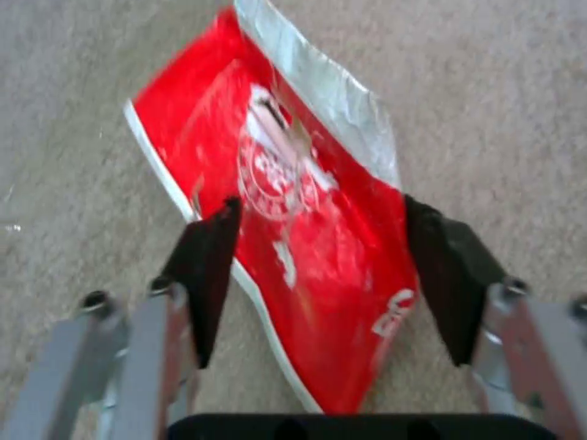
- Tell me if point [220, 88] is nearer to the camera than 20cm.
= yes
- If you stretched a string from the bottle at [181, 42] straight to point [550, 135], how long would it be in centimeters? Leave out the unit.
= not found
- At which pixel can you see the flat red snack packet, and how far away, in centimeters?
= [294, 245], 12.8cm
